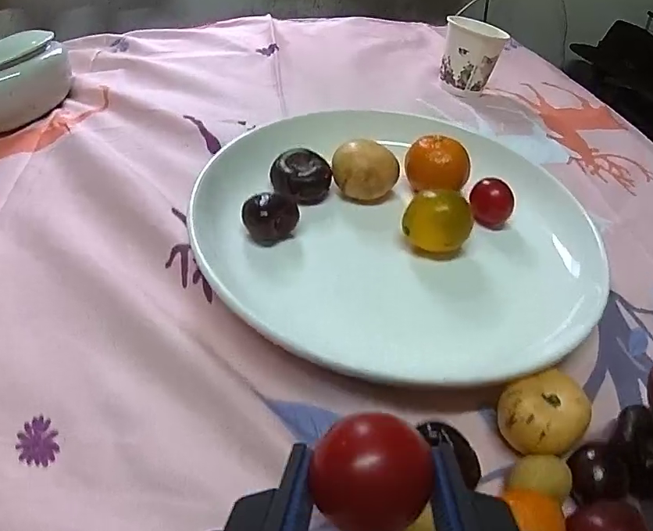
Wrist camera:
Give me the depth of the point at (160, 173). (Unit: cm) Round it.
It's about 35 centimeters away.
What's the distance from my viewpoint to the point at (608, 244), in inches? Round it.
Around 13 inches.
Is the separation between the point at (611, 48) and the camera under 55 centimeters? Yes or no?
No.
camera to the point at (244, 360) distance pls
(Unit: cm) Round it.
Looks like 23 centimeters.
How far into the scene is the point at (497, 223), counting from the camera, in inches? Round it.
Depth: 12 inches.
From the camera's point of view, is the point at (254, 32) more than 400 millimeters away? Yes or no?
Yes.
